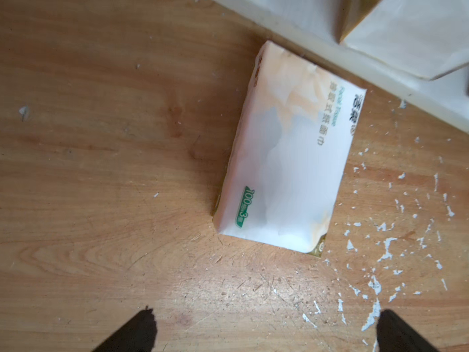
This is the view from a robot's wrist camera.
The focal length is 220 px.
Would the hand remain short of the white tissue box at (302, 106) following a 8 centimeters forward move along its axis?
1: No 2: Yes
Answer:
2
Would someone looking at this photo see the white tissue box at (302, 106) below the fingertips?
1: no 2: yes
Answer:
1
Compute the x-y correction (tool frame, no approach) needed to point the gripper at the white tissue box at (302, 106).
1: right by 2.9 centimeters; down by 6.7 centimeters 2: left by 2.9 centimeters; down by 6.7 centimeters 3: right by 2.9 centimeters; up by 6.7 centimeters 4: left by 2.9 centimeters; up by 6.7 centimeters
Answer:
3
